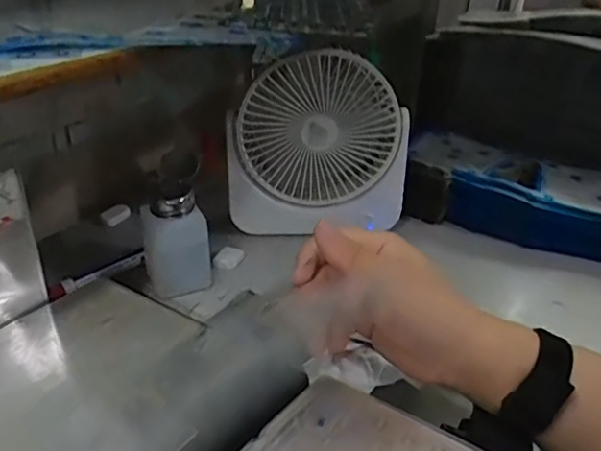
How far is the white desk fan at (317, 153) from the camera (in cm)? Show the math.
Endpoints: (310, 50), (310, 234)
Physical size ≈ 19.4 cm
Size in the image = 234 - 50 = 184 px
Focal length ≈ 570 px
Distance = focal length · physical size / size in the image = 570 · 19.4 / 184 = 60.1 cm
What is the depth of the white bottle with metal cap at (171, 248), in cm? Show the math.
Endpoints: (175, 186), (186, 294)
Physical size ≈ 10.1 cm
Size in the image = √((186 - 175)² + (294 - 186)²) = 109 px
Distance = focal length · physical size / size in the image = 570 · 10.1 / 109 = 52.8 cm
